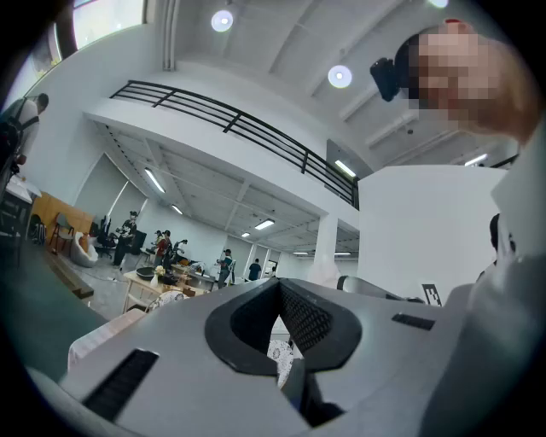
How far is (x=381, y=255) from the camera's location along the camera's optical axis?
5.901 ft

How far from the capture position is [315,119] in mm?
2741

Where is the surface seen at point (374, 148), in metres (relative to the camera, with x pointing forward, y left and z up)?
(3.567, -3.560, 2.452)

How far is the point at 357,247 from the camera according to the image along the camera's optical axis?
154.78 inches

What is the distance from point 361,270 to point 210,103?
408.5 centimetres

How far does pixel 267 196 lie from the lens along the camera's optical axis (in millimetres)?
2504

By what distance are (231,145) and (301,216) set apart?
206.0 centimetres

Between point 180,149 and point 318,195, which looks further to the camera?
point 318,195

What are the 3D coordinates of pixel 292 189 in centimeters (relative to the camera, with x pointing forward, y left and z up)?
(181.6, -25.3, 40.3)

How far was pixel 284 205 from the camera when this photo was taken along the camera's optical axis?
2644 millimetres

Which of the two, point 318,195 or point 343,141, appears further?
point 343,141

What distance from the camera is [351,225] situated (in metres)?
2.249

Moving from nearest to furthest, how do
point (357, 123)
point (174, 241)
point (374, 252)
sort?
point (374, 252) < point (357, 123) < point (174, 241)

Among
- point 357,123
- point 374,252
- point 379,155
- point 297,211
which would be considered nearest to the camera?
point 374,252

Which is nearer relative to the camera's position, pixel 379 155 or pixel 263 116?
pixel 263 116

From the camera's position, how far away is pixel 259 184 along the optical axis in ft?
5.881

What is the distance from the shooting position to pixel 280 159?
2.168 metres

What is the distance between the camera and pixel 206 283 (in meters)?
3.108

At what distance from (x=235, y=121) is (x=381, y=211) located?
10.265 ft

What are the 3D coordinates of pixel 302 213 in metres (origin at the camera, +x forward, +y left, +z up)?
(2.821, -0.618, 0.071)

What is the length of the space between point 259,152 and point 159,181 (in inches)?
125.77

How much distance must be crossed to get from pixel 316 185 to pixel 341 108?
3126 millimetres

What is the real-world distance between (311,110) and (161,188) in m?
4.452
